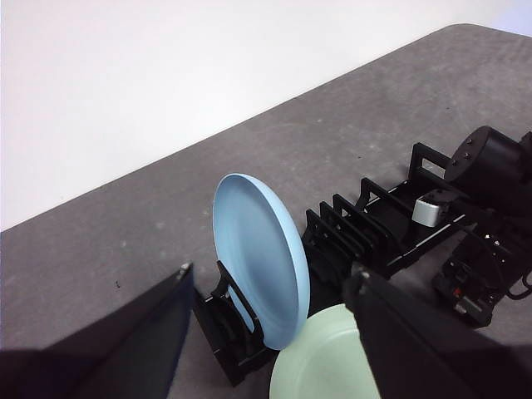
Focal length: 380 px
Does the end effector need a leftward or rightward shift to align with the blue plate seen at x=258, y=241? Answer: left
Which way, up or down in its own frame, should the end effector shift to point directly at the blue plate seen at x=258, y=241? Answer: down
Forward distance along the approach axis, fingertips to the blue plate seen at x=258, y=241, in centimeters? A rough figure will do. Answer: 30
